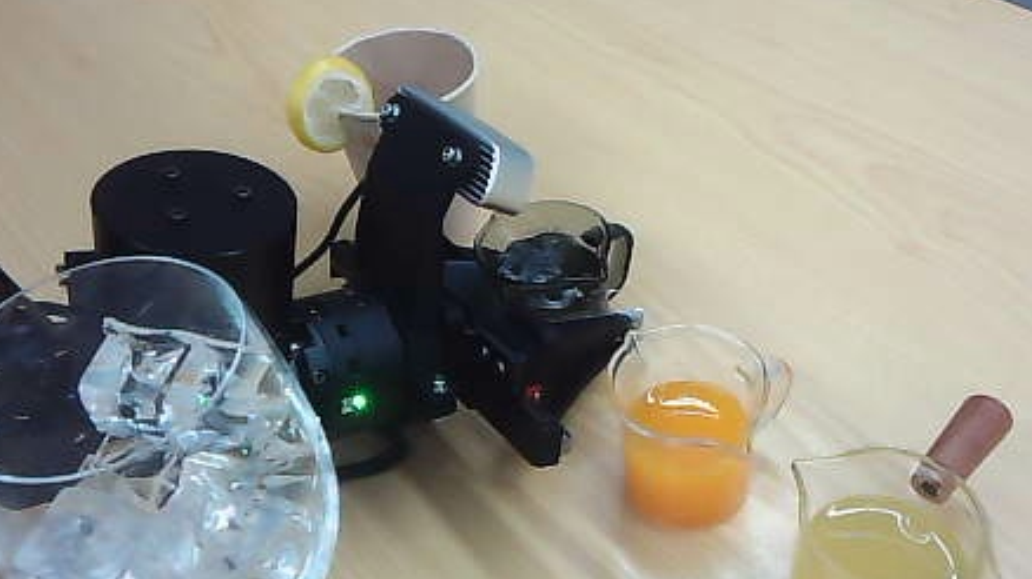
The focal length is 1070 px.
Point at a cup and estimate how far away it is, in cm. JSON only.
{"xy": [693, 389], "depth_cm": 40.9}
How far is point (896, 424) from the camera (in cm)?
44.8
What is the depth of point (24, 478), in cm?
22.1
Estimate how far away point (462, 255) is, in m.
0.451
